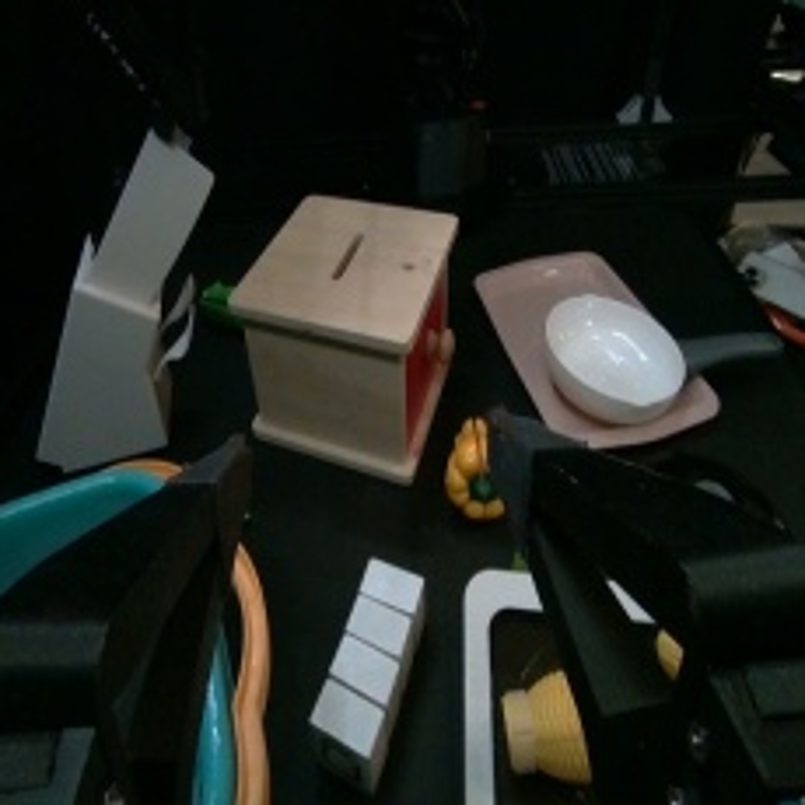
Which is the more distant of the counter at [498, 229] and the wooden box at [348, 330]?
The counter

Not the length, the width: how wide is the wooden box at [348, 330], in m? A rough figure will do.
0.14 m

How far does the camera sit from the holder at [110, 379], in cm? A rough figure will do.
39 cm

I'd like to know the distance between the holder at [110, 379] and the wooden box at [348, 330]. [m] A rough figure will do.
0.18 m

